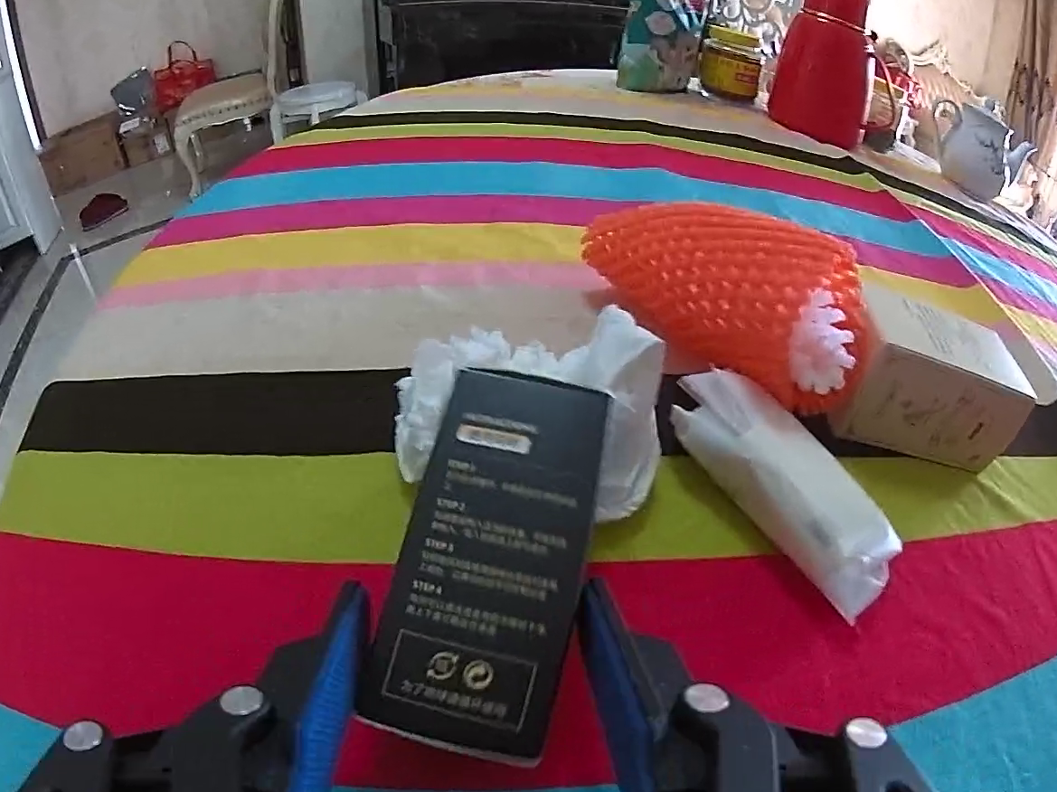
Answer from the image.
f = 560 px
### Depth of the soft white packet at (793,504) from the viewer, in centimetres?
It's roughly 15 cm from the lens.

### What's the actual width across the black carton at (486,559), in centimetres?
Roughly 4 cm.

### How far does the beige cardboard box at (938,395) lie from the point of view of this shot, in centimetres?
Roughly 17 cm.

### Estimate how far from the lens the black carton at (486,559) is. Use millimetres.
Its depth is about 114 mm.

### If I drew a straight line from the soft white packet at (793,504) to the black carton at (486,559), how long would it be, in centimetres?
That's roughly 10 cm.

